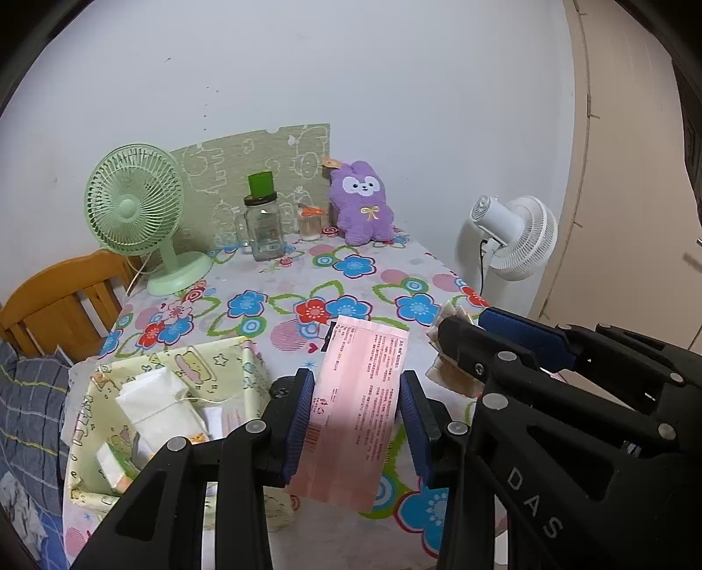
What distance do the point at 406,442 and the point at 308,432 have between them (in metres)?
0.180

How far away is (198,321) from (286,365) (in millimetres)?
200

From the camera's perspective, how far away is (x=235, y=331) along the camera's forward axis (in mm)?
384

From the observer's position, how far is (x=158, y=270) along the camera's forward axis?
51.5 centimetres

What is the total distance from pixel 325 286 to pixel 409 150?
483 millimetres

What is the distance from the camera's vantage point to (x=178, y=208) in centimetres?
39.4

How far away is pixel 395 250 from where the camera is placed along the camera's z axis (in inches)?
22.97

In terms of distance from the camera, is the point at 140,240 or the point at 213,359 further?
the point at 140,240

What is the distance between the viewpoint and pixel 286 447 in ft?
0.234

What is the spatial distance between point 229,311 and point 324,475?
0.388 meters

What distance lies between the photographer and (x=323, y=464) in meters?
0.099

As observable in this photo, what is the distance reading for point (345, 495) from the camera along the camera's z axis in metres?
0.093

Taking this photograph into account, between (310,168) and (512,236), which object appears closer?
(310,168)

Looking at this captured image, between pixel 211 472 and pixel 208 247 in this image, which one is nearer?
pixel 211 472

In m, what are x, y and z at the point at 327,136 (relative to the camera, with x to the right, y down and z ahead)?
(-0.066, -0.421, 0.573)

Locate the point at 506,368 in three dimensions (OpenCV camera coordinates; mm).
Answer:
(47, 19, 72)

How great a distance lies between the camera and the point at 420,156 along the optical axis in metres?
0.670
